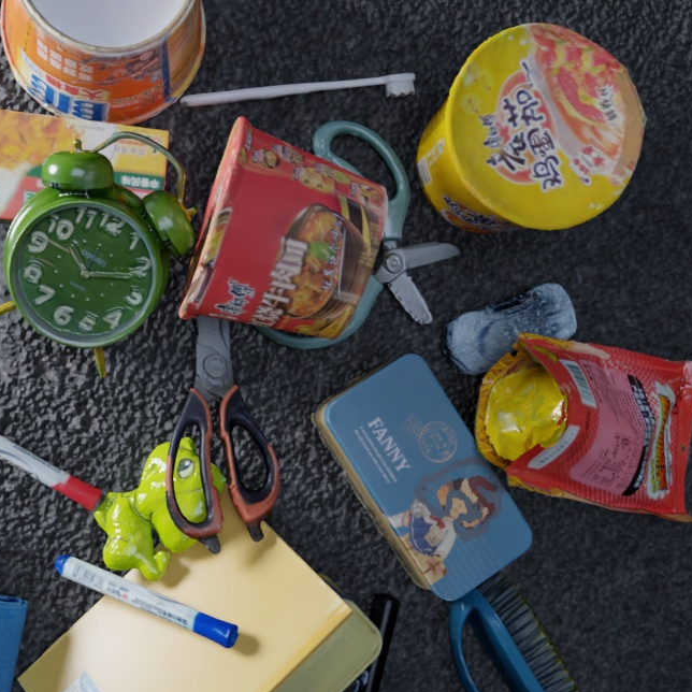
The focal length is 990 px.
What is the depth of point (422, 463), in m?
0.689
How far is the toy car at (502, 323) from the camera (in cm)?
74.7
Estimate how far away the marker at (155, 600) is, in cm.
68.0
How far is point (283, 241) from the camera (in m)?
0.608
